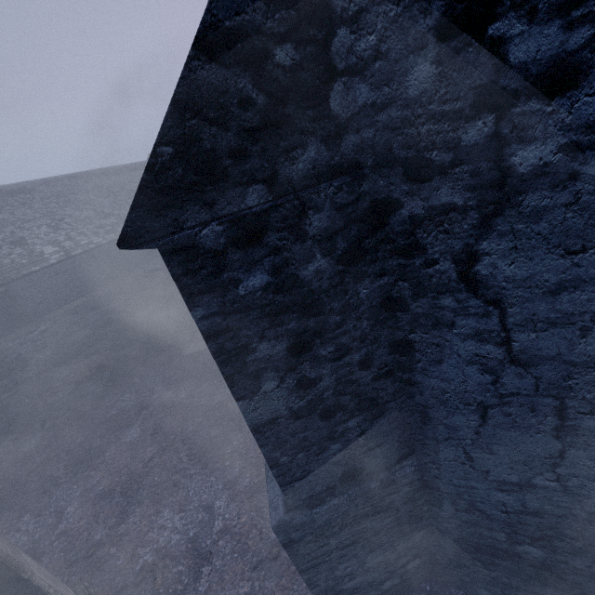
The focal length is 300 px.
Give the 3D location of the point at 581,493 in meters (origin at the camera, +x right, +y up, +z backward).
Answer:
(2.02, -1.39, -2.11)

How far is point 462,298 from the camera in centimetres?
176

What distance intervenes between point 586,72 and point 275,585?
5692 millimetres

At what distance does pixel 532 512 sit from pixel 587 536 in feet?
1.20

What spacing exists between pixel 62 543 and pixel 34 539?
74 centimetres

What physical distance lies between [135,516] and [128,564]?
0.79 m

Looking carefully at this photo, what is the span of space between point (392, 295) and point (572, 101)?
1168 mm

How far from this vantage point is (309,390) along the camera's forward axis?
207 cm

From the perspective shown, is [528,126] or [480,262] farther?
[480,262]

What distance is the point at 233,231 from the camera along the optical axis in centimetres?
158

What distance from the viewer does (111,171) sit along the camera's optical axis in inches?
1235

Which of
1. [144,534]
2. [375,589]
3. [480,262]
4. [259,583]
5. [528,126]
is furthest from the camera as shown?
[144,534]

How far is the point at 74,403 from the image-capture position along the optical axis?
9422mm

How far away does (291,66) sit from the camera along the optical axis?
52.9 inches

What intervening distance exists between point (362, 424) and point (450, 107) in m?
2.11

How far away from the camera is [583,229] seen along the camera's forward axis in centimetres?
138

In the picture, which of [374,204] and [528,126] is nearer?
[528,126]

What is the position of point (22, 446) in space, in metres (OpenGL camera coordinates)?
(-7.55, -4.10, -8.17)

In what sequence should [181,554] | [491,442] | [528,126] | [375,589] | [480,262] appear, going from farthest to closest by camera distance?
[181,554]
[375,589]
[491,442]
[480,262]
[528,126]

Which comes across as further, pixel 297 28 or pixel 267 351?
pixel 267 351

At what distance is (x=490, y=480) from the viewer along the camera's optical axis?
2.41 meters

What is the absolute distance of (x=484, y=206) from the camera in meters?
1.49

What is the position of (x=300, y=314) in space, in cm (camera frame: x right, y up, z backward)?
(2, -11, -184)
